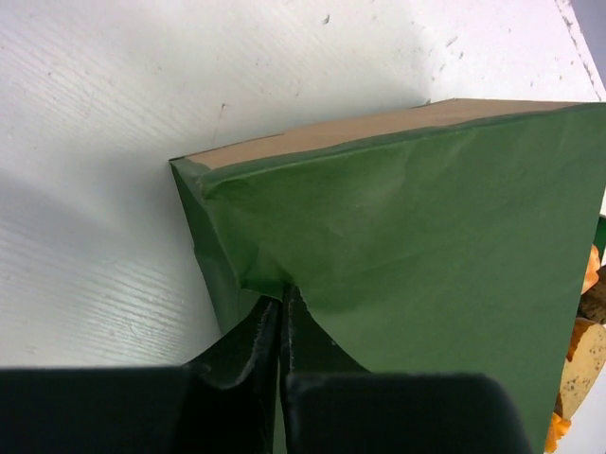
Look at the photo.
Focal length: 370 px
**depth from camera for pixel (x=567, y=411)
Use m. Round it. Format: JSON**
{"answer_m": 0.40}

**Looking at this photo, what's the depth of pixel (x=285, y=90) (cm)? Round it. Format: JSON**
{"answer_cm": 23}

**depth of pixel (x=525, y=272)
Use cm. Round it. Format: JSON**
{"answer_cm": 21}

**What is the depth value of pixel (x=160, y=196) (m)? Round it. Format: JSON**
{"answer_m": 0.20}

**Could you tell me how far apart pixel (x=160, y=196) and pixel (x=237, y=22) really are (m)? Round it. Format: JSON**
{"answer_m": 0.11}

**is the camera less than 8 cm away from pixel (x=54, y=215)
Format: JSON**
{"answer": false}

